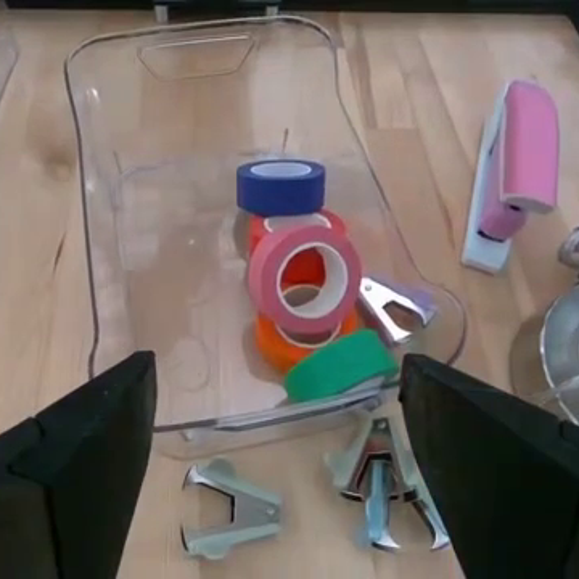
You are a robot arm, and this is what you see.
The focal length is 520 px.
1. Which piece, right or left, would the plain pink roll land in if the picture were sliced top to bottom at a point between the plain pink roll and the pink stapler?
left
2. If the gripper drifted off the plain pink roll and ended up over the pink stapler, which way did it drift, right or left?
right
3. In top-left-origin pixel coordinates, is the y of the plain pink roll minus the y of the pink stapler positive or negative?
positive
